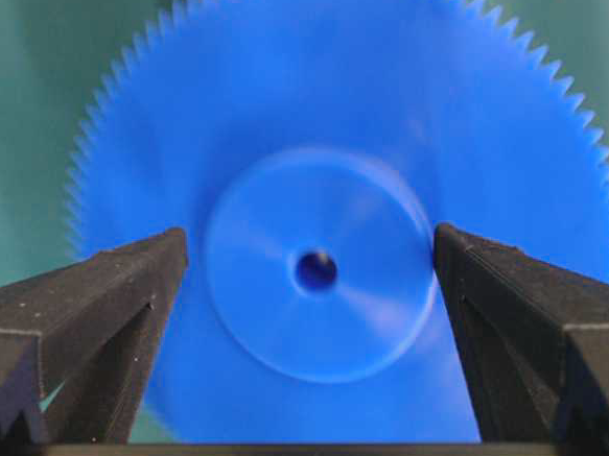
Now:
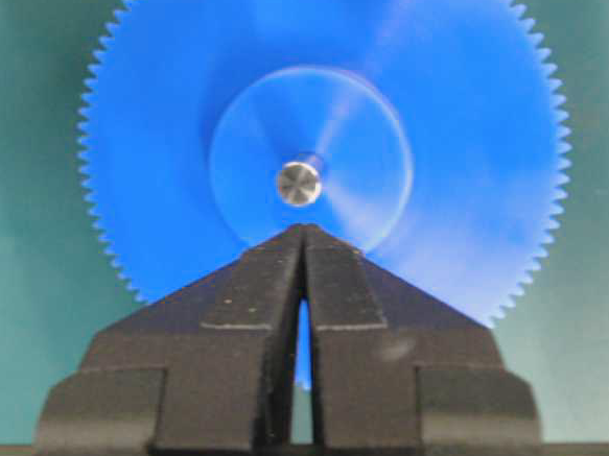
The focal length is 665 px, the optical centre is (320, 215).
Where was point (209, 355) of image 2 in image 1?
on the gripper
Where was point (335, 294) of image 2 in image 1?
on the gripper
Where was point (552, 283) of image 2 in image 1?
hidden
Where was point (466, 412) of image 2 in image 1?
on the gripper
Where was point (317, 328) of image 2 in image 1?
on the gripper
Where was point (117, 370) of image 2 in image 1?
on the gripper
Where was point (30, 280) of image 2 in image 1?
hidden
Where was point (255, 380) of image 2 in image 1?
on the gripper
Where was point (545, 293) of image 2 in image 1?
hidden
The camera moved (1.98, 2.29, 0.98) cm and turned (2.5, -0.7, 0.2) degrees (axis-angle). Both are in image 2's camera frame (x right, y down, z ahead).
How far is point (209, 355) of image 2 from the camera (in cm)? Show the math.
In image 1: it moves with the camera, so can't triangulate
Depth ~ 9.1 cm
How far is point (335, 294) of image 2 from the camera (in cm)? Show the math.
In image 1: it moves with the camera, so can't triangulate
Depth ~ 11.2 cm
